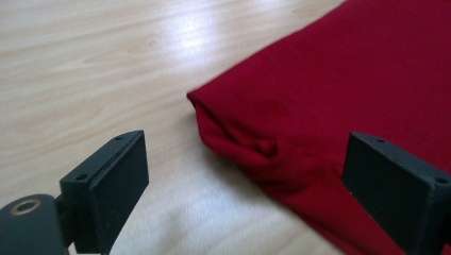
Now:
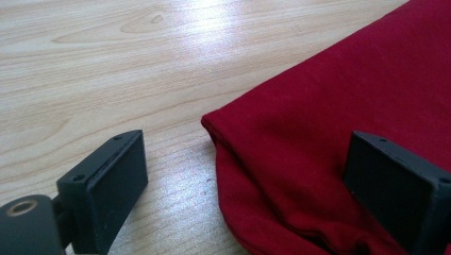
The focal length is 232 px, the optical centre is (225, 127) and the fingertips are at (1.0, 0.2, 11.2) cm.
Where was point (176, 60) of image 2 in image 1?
[169, 67]
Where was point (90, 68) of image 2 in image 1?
[111, 77]
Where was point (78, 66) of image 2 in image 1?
[102, 76]
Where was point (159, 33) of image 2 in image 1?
[155, 51]
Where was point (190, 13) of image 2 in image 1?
[176, 36]
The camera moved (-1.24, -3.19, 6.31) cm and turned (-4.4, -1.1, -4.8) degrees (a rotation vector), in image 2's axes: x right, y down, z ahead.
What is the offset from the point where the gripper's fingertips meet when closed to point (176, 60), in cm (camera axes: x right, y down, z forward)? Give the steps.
In image 1: (169, 67)
Lens distortion: small
Without the rotation = (169, 67) rotated by (4.4, 1.1, 4.8) degrees = (178, 43)
Disparity in y = 43 - 60 = -17 px
Pixels from centre = 43 - 127 = -84 px
Depth = (focal length · move down - pixels from centre · move ahead) / disparity = (232 · (-3.19) - (-84) · 6.31) / (-17) = (-740.08 - (-530.04)) / (-17) = -210.04 / (-17) = 12.4 cm
Right of the camera = (x - centre x) · depth / focal length = (176 - 225) · 12.4 / 232 = -2.6 cm
Down from the camera = (y - centre y) · depth / focal length = (60 - 127) · 12.4 / 232 = -3.6 cm
From the fingertips = (right, down, depth) - fingertips = (-2.6, -3.6, 12.4) - (1.0, 0.2, 11.2) = (-3.6, -3.8, 1.2) cm
Would closing now pinch that exact spot? no
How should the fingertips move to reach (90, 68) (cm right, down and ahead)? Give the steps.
In image 1: (111, 77)
Lens distortion: small
Without the rotation = (111, 77) rotated by (4.4, 1.1, 4.8) degrees = (119, 49)
Disparity in x = 119 - 90 = 29 px
Pixels from centre = 119 - 225 = -106 px
Depth = (focal length · move right - pixels from centre · move ahead) / disparity = (232 · (-1.24) - (-106) · 6.31) / 29 = (-287.68 - (-668.86)) / 29 = 381.18 / 29 = 13.1 cm
Right of the camera = (x - centre x) · depth / focal length = (90 - 225) · 13.1 / 232 = -7.6 cm
Down from the camera = (y - centre y) · depth / focal length = (68 - 127) · 13.1 / 232 = -3.3 cm
From the fingertips = (right, down, depth) - fingertips = (-7.6, -3.3, 13.1) - (1.0, 0.2, 11.2) = (-8.6, -3.5, 1.9) cm
Would closing now pinch that exact spot? no
